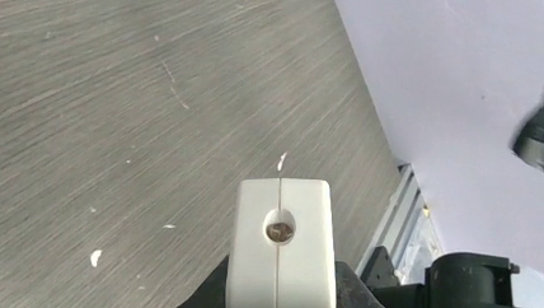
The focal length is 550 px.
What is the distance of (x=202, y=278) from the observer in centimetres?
38.0

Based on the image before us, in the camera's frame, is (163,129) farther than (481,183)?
No

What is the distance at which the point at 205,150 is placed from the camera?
0.421 metres

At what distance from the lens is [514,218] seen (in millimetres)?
768

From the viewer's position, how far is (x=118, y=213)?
334 mm

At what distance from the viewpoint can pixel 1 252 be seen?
267mm

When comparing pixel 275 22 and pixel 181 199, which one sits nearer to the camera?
pixel 181 199

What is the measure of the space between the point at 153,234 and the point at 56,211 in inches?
2.77

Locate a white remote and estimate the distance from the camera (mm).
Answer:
(278, 223), 108 mm

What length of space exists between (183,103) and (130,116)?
58 millimetres

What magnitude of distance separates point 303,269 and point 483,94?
0.685 m

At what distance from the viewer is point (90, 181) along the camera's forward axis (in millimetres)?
324

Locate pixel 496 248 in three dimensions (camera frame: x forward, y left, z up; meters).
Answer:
(0.796, -0.334, -0.141)

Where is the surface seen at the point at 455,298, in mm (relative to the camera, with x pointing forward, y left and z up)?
(468, -162, -127)

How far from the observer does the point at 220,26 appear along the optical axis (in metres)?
0.480

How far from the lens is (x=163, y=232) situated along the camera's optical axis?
361 mm

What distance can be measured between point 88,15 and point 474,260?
37.4 centimetres

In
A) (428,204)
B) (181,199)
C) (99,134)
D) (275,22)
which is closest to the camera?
(99,134)
